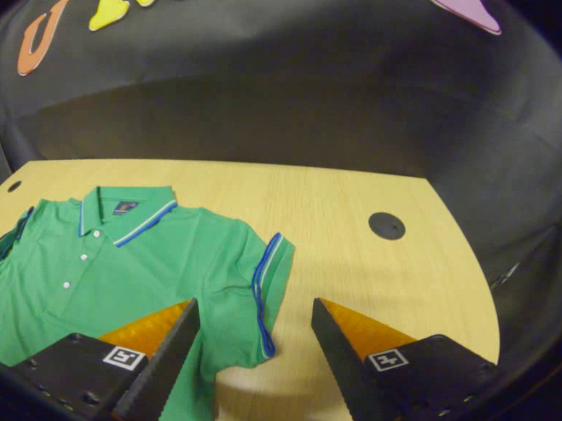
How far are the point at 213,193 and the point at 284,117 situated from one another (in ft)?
0.548

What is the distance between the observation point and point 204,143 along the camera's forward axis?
36.9 centimetres

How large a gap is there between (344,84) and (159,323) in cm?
34.4

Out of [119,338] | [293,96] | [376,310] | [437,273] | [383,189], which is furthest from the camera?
[383,189]

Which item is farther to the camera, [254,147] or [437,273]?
[254,147]

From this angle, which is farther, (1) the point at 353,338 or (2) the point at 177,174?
(2) the point at 177,174

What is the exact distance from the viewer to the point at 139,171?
1.206 feet

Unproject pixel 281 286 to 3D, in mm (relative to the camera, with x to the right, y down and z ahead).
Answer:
(2, 84, 216)

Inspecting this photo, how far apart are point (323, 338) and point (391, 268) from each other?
156mm

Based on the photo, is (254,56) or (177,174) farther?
(177,174)

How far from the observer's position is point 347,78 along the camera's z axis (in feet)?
0.836

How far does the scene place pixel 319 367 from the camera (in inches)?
5.83

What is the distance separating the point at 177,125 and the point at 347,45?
11.77 inches

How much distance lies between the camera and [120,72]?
0.244 metres

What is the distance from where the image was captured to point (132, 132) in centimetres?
34.6

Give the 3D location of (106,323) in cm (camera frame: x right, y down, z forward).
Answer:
(-15.6, 12.2, 14.3)

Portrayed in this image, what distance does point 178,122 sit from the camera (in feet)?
1.084

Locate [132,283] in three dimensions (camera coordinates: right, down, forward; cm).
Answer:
(-14.7, 8.6, 19.0)

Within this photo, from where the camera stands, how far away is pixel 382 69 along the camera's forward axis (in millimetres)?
233

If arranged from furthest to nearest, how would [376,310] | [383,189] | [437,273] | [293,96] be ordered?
[383,189] > [293,96] > [437,273] > [376,310]

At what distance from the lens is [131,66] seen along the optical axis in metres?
0.239

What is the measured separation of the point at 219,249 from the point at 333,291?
0.131 metres

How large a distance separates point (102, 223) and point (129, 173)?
0.512 ft
